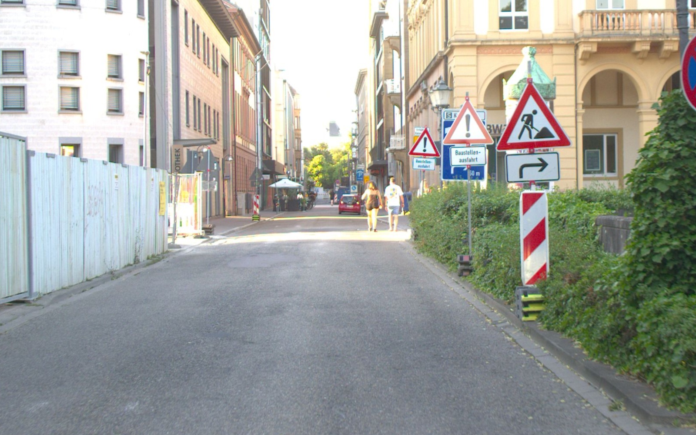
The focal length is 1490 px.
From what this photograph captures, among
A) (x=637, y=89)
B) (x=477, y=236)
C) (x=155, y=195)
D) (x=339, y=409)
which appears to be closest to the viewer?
(x=339, y=409)

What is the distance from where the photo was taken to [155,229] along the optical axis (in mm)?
31349

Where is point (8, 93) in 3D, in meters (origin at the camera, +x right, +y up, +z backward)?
(-11.64, 4.20, -50.90)

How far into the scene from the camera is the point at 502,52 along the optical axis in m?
59.3

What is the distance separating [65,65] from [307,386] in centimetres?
4158

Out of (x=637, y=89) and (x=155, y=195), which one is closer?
(x=155, y=195)

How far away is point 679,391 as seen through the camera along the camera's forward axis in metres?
10.1

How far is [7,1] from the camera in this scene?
5083 centimetres

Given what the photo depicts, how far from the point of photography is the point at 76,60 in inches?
2037

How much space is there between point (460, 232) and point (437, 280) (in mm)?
3691

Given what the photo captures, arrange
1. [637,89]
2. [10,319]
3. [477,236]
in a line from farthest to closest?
1. [637,89]
2. [477,236]
3. [10,319]

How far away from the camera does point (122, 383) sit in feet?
38.9

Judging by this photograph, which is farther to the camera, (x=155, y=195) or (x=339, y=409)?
(x=155, y=195)

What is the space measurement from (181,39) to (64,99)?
908 centimetres

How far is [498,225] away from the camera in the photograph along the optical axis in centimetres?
2241

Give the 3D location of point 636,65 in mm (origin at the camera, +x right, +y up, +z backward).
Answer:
(11478, 5995, -59407)

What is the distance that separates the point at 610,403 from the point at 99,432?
369 cm

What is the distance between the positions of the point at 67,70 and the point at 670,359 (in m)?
43.2

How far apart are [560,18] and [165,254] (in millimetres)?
30641

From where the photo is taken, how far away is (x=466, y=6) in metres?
60.7

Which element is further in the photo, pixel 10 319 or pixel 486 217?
pixel 486 217

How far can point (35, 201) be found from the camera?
20.0 meters

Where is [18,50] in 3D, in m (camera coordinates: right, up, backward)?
(-11.31, 5.68, -51.00)
